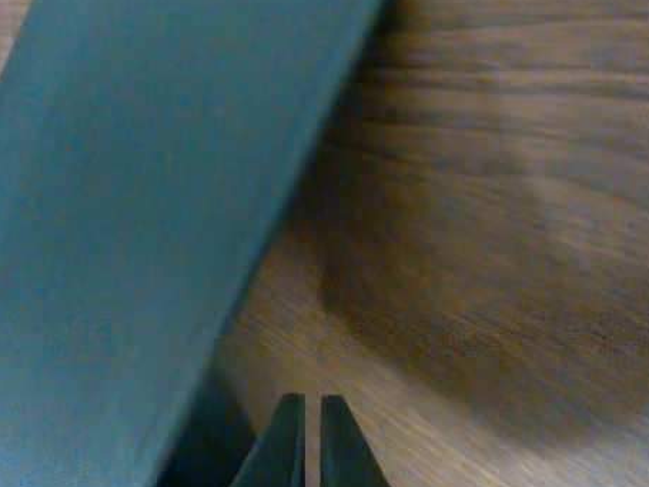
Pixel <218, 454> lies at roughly 18 cm from the camera.
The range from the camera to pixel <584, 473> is 8 cm.
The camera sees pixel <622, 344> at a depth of 7 cm.
